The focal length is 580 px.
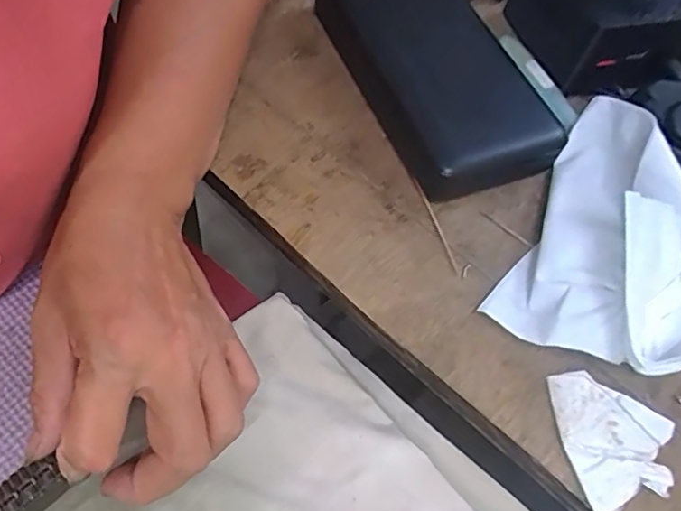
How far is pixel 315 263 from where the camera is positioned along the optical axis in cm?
26.9

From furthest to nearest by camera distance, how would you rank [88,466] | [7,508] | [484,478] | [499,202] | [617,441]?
[499,202] > [484,478] > [617,441] > [7,508] > [88,466]

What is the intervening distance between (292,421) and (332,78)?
7.45 inches

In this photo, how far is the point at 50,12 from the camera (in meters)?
0.18

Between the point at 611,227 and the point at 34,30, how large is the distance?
252 millimetres

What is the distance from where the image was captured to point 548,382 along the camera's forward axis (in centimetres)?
25.2

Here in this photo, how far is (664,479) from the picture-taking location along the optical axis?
0.760 feet

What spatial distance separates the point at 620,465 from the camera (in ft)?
0.77

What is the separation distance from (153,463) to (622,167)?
24.3 centimetres

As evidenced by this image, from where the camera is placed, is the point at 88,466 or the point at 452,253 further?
the point at 452,253

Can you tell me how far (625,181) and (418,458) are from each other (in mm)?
156

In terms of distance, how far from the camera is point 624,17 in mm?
307

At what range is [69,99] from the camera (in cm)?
21.1

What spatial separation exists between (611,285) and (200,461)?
0.19 m

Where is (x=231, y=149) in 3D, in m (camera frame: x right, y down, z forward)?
(-0.057, -0.054, 0.294)

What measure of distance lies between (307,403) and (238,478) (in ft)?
0.15

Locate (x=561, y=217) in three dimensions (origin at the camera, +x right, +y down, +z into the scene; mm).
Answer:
(101, -17, 281)

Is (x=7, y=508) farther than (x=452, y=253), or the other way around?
(x=452, y=253)

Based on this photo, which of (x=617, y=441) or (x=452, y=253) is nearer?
(x=617, y=441)

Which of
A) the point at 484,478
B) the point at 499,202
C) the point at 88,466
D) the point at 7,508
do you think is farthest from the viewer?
the point at 499,202

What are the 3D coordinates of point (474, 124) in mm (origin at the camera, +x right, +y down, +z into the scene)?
(63, -63, 289)

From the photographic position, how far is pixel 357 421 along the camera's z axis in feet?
0.85

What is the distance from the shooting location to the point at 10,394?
0.799 ft
